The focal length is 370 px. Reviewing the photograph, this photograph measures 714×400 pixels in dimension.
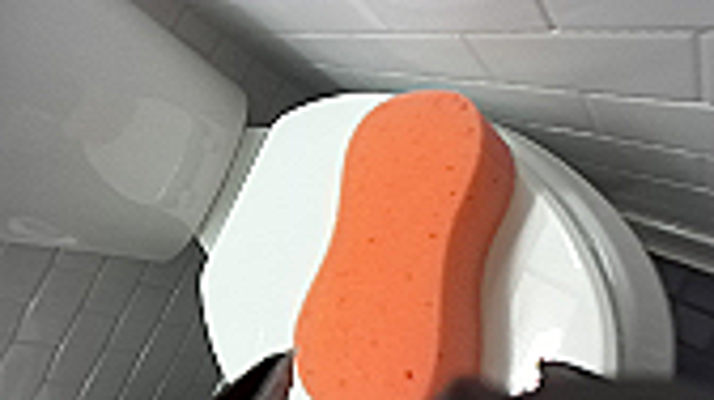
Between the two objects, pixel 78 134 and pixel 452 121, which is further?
pixel 78 134

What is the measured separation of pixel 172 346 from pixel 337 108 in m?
0.741

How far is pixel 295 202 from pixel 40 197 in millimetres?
344

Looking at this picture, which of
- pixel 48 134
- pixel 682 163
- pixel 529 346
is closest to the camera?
pixel 529 346

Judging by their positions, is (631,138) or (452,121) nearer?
(452,121)

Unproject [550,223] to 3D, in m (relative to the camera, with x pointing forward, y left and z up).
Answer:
(0.246, -0.136, -0.013)

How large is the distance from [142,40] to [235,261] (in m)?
0.333

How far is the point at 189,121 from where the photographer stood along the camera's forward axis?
56.7cm

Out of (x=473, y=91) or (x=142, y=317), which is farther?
(x=142, y=317)

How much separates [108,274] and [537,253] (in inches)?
30.46

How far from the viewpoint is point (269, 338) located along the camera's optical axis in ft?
1.278

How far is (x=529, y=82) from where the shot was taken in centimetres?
34.4

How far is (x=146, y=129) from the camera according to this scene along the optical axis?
53.0cm

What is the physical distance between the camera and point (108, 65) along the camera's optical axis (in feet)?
1.580

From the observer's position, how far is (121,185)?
53.1cm

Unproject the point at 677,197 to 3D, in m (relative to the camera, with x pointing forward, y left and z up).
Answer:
(0.408, -0.367, 0.006)

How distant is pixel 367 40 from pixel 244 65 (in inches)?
16.26

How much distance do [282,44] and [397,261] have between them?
487 millimetres

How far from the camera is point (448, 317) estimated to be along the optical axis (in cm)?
21.9

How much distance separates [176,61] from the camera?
21.64 inches

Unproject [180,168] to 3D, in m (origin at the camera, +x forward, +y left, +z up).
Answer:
(0.576, 0.258, 0.055)

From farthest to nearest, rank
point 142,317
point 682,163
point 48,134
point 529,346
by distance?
point 142,317 > point 48,134 > point 682,163 > point 529,346

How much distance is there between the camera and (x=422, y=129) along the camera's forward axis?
0.263 metres
